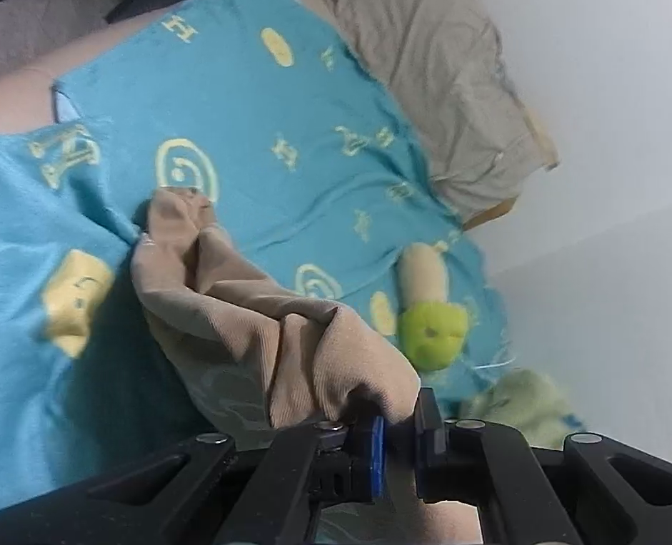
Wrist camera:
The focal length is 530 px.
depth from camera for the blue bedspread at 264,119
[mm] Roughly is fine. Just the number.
610
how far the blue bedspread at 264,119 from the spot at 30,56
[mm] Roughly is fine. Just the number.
561
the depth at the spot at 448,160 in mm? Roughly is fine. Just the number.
1203
